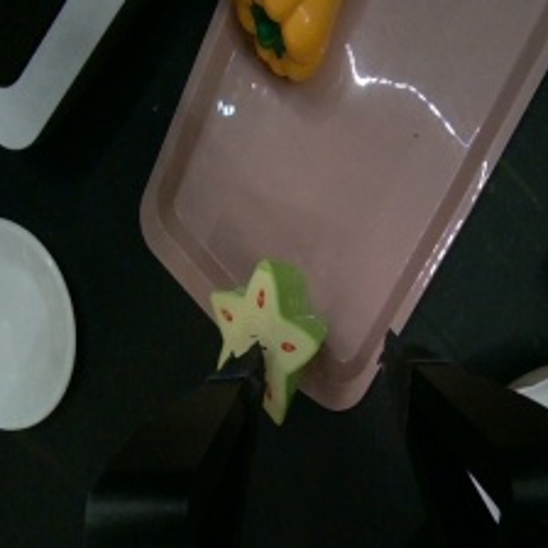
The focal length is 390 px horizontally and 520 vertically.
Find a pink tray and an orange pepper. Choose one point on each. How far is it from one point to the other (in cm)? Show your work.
Pink tray: pixel (385, 187), depth ≈ 20.3 cm
Orange pepper: pixel (292, 25), depth ≈ 16.5 cm
Difference across the image ≈ 6.5 cm
Depth difference = 20.3 - 16.5 = 3.8 cm
Straight-line distance = √(difference across the image² + depth difference²) = √(6.5² + 3.8²) = 7.5 cm
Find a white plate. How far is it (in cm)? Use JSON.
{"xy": [28, 324], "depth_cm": 23.1}
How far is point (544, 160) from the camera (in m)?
0.20
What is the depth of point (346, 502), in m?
0.23
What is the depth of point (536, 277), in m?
0.21
